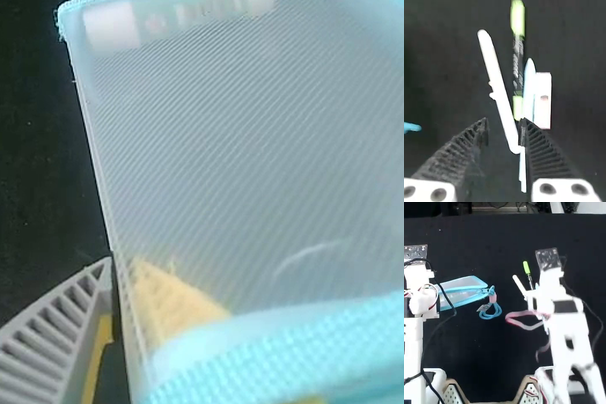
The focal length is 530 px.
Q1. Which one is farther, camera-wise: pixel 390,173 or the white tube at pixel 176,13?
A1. The white tube at pixel 176,13.

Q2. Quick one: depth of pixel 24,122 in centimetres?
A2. Around 25.5 cm.

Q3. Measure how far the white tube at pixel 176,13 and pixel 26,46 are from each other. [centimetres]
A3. Around 7.8 cm.

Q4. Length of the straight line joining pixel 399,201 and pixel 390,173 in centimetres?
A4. Around 1.4 cm.

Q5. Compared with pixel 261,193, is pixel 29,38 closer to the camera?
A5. No.

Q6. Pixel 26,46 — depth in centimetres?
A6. Around 26.1 cm.

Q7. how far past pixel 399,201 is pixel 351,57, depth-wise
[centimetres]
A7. Around 3.6 cm.

